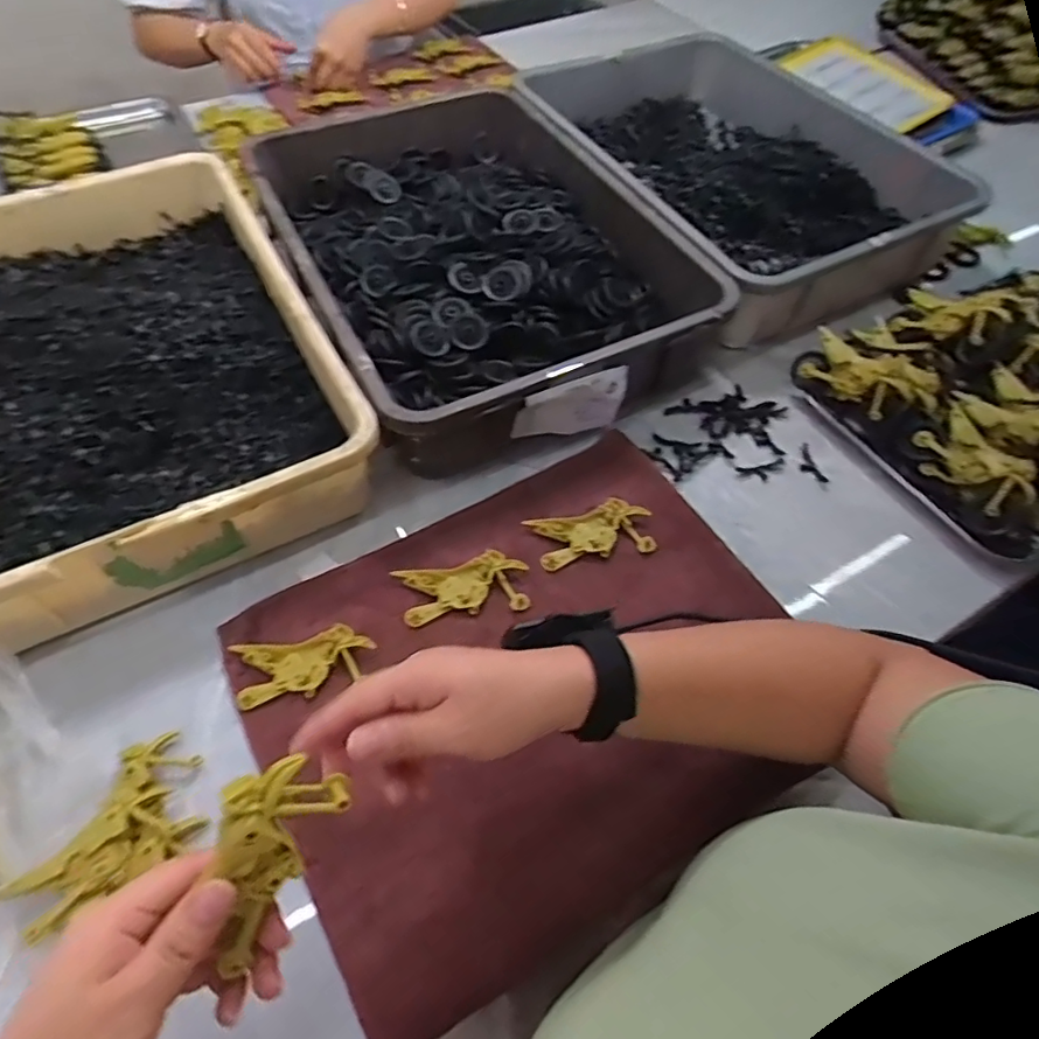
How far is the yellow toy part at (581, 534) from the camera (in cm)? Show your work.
Endpoints: (536, 534), (651, 512)
Actual size ≈ 10.1 cm
Size in pixels = √((651 - 536)² + (534 - 512)²) = 117 px
Focal length ≈ 660 px
Distance from the camera = focal length × actual size / size in pixels = 660 × 10.1 / 117 = 57.0 cm
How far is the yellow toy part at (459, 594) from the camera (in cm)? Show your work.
Endpoints: (403, 585), (527, 566)
Actual size ≈ 10.3 cm
Size in pixels = √((527 - 403)² + (585 - 566)²) = 125 px
Distance from the camera = focal length × actual size / size in pixels = 660 × 10.3 / 125 = 54.4 cm
